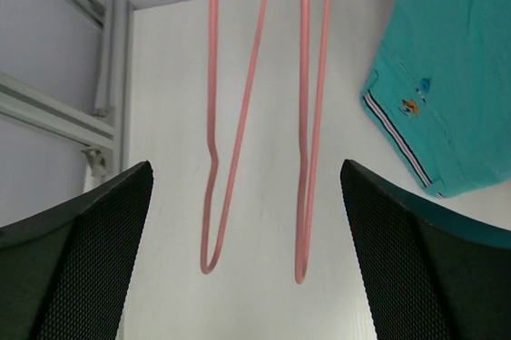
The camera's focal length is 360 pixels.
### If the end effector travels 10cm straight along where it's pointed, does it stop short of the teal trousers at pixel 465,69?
yes

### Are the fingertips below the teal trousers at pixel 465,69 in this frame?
yes

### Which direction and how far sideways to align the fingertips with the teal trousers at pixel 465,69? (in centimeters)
20.1cm right

